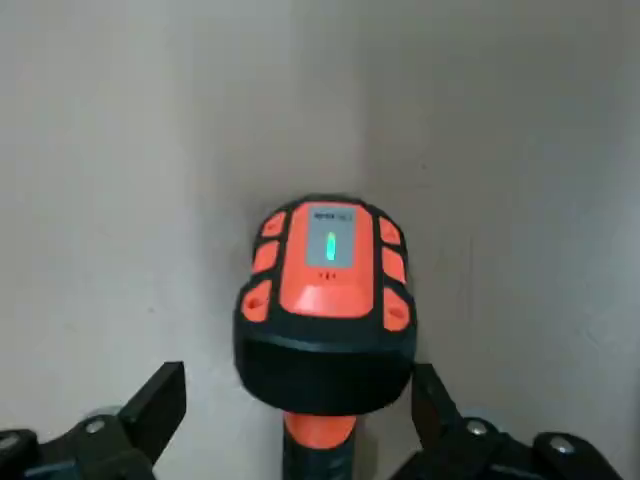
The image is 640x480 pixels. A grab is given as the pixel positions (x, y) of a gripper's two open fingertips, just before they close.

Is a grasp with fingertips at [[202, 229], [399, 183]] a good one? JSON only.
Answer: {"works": false, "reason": "slips"}

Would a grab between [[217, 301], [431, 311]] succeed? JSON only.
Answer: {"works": true}

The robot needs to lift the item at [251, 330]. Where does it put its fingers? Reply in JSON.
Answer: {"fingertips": [[213, 295], [437, 301]]}

